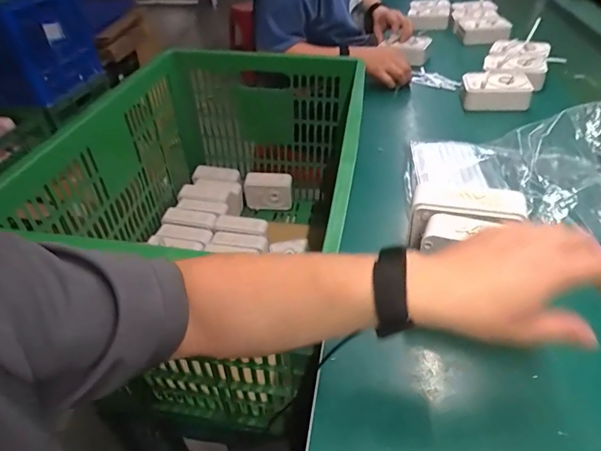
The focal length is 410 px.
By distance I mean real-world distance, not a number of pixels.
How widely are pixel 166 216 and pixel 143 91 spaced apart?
28.4 cm

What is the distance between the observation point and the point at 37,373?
26.0 centimetres

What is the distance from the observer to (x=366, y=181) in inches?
36.13

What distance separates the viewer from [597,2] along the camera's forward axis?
1526 millimetres

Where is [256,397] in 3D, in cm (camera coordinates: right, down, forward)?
(-6.9, 27.2, 64.3)

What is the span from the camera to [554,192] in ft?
1.645

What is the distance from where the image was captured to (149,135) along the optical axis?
3.074 feet

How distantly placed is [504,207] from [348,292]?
24.2 centimetres

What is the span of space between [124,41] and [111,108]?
1419 millimetres

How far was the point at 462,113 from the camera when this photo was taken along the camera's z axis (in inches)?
33.79

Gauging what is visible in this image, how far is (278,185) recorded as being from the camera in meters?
1.091

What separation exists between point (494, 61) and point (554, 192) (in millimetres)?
536

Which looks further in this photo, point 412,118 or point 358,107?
point 412,118

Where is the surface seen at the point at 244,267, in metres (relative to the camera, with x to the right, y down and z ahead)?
(-0.049, 0.037, 0.357)

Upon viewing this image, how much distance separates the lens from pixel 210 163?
3.645ft

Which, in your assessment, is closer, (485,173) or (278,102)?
(485,173)

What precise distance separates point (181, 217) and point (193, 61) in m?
0.359

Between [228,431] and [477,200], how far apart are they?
55.7 cm

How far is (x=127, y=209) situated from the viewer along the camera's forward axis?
842 mm

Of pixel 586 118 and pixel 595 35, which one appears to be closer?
pixel 586 118

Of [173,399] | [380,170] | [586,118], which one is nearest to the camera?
[586,118]

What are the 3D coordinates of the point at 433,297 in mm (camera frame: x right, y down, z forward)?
(94, 51, 287)

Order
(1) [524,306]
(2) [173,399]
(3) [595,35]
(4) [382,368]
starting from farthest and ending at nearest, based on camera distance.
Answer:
(3) [595,35], (2) [173,399], (4) [382,368], (1) [524,306]
